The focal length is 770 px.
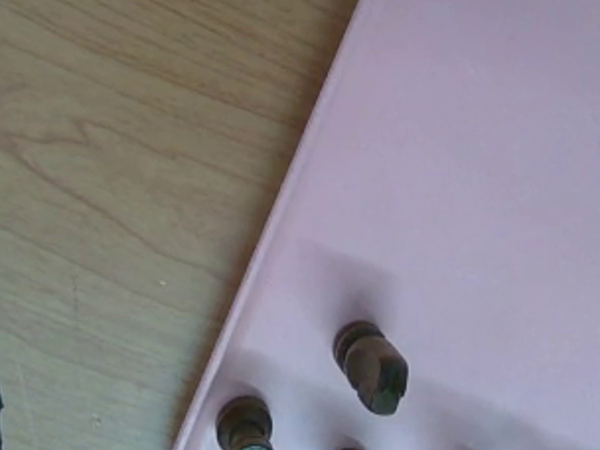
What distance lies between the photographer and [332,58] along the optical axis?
9.14 inches

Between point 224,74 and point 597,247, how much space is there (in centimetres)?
13.5

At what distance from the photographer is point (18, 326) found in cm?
23.1

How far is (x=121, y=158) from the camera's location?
22.8 cm

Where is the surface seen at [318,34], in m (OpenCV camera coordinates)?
(0.006, -0.058, 0.230)

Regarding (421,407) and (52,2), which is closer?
(52,2)

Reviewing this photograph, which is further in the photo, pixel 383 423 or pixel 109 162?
pixel 383 423

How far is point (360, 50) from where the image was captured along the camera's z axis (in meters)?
0.231

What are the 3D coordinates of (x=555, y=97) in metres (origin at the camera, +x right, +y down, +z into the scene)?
(0.083, -0.041, 0.244)

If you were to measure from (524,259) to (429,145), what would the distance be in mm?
50

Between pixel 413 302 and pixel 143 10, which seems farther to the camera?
pixel 413 302

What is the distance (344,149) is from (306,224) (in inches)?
1.00

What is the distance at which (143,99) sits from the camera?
0.226m

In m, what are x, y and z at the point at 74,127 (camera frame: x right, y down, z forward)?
(-0.065, -0.028, 0.224)

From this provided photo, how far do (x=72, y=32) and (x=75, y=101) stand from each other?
20 mm

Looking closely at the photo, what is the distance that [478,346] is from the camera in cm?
25.3

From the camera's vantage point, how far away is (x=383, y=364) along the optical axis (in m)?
0.212

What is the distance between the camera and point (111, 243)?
23.1 centimetres

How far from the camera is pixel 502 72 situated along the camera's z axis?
0.786 feet

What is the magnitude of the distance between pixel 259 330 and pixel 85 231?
0.193ft

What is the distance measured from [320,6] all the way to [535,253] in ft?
0.347
